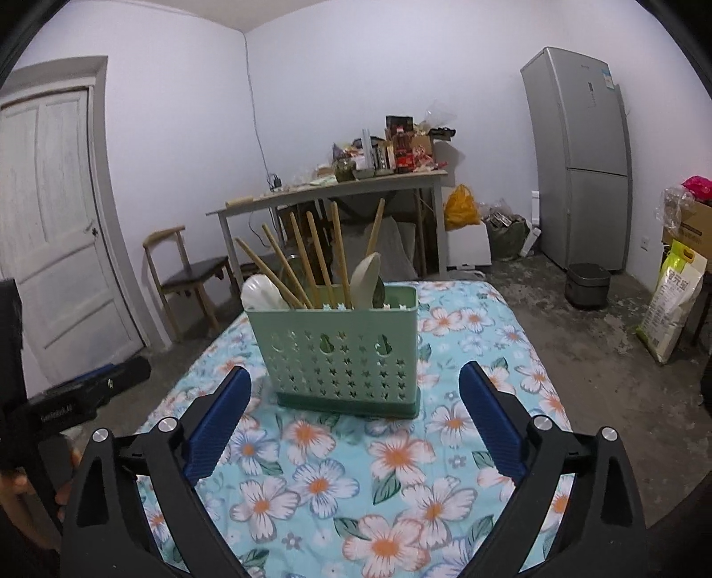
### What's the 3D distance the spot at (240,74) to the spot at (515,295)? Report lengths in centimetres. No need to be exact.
About 306 cm.

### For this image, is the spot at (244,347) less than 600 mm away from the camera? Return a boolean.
True

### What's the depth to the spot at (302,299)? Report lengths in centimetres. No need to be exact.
About 31 cm.

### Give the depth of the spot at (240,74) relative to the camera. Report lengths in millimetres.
About 1901 mm.

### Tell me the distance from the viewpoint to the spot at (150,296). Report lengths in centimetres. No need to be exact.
About 137 cm.

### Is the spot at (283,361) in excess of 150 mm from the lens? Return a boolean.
True

